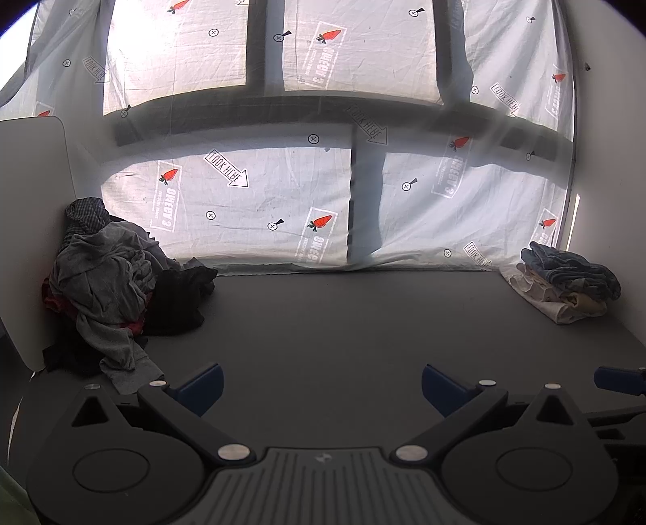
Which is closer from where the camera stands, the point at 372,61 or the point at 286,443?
the point at 286,443

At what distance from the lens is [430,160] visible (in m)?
0.761

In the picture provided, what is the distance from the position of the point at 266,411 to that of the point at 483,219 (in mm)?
878

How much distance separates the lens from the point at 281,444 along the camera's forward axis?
38.4 cm

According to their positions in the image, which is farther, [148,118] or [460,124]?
[460,124]

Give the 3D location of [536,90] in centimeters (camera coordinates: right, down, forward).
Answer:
(71.1, -67.5, 62.8)

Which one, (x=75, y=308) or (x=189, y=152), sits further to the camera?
(x=189, y=152)

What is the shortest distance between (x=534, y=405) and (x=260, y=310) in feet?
2.173

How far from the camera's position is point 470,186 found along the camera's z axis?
80.6 centimetres

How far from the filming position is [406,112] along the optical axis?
69.4cm

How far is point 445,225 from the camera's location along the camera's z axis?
0.881 metres

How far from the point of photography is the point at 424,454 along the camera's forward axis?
0.059m

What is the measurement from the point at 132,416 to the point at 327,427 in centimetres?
37.4

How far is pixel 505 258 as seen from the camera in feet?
3.079

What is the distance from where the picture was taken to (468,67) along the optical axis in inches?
24.55

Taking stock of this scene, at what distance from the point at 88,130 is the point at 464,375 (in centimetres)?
113.5

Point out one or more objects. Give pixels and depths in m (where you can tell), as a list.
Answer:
- white wall (606, 162)
- dark grey table (343, 323): 0.654 m
- white panel (28, 226)
- white printed sheet (283, 194): 0.804 m

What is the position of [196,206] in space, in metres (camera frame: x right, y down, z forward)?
(-0.367, -0.255, 0.804)
